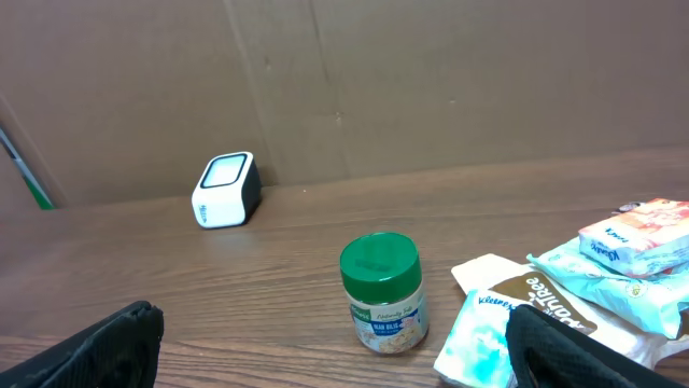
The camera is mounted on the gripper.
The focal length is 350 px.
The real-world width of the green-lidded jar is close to 59 millimetres.
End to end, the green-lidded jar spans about 98 millimetres.
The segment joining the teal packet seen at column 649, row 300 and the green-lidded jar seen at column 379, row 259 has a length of 175 millimetres.
